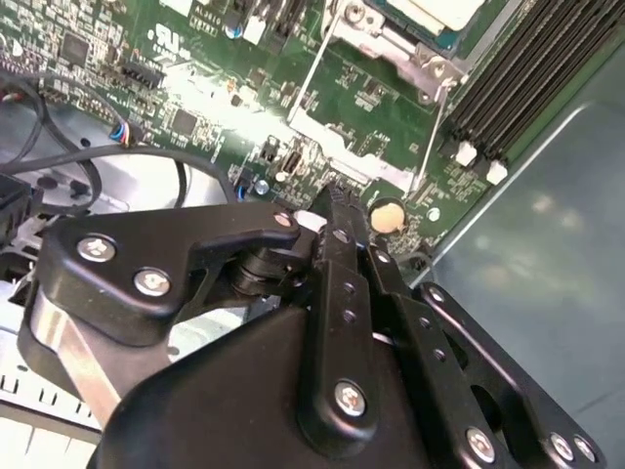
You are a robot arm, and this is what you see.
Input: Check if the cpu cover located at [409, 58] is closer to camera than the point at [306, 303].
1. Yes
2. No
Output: 2
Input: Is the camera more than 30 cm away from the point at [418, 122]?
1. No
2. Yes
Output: 1
